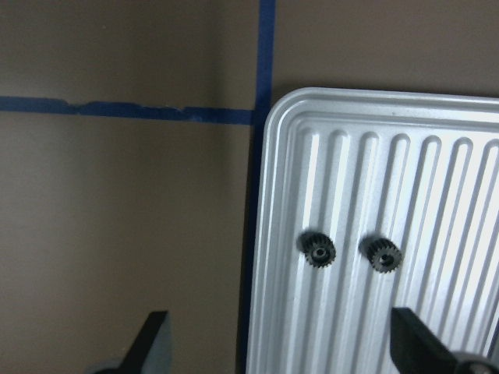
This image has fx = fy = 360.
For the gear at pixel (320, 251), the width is 2.0 cm.
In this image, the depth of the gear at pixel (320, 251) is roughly 25.1 cm.
